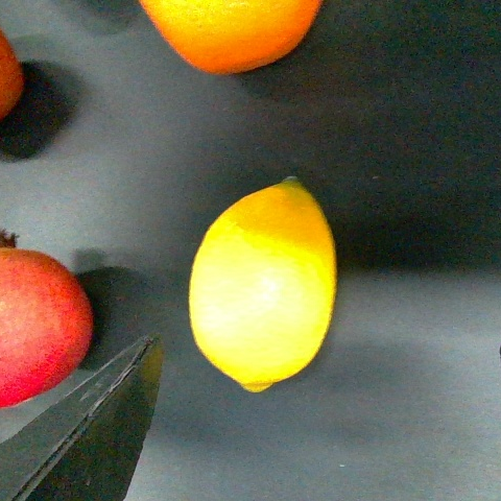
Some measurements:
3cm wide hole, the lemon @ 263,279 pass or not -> no
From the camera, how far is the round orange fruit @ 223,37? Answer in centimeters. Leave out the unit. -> 18
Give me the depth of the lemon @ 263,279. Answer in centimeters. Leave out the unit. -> 16
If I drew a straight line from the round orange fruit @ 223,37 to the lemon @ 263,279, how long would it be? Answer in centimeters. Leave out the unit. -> 11
